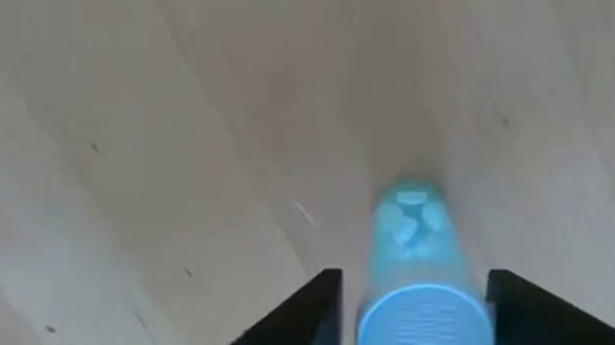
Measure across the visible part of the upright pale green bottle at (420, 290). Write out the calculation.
Actual span ≈ 2.3 cm
Edge pixels: (370, 283), (483, 299)
Span in the image = sqrt((483 - 370)^2 + (299 - 283)^2) = 114 px
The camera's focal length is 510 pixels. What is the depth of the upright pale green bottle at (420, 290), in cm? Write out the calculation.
Depth = focal length * actual span / span in the image = 510 * 2.3 / 114 = 10.3 cm
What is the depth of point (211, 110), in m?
0.145
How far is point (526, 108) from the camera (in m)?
0.142
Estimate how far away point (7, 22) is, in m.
0.137
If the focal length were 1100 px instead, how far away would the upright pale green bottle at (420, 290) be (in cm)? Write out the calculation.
Depth = focal length * actual span / span in the image = 1100 * 2.3 / 114 = 22.2 cm
